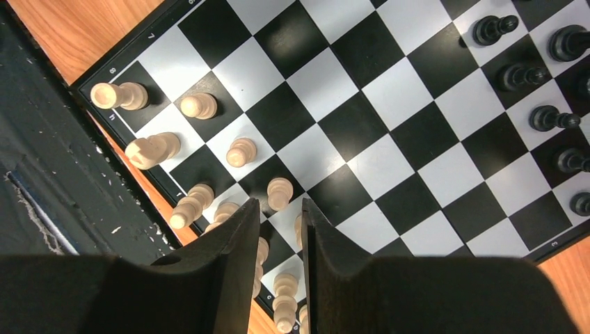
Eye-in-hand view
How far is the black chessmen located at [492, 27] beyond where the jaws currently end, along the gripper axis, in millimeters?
80 millimeters
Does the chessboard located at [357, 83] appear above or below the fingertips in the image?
above
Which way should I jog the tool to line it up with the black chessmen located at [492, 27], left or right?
right
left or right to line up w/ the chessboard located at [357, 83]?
right
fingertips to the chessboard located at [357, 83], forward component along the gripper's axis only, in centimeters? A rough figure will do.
7 centimeters
